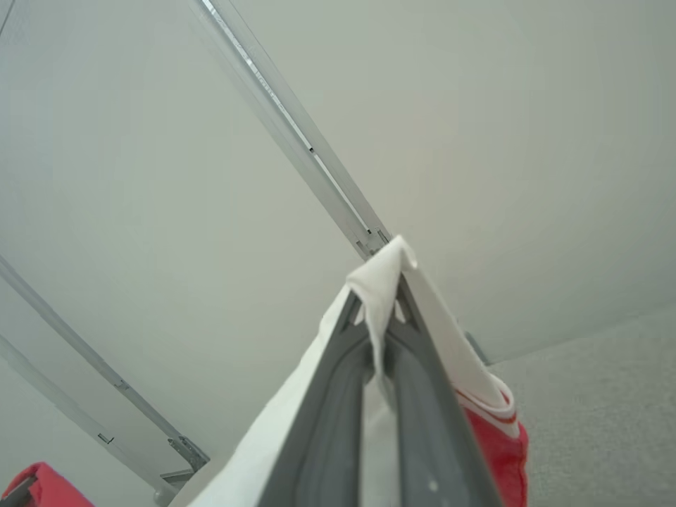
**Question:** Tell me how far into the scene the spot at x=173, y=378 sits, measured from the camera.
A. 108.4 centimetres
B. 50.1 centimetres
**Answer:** A.

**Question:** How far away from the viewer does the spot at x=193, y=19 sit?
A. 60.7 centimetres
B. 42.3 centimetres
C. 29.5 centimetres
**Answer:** A.

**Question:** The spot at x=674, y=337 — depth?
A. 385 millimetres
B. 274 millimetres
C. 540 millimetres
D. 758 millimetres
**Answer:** B.

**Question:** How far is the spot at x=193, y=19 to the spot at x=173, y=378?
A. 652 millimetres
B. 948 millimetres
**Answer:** B.

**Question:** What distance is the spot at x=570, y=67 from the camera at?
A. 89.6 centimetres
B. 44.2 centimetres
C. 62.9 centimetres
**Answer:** B.

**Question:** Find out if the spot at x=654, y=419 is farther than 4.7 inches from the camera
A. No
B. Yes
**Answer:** B.

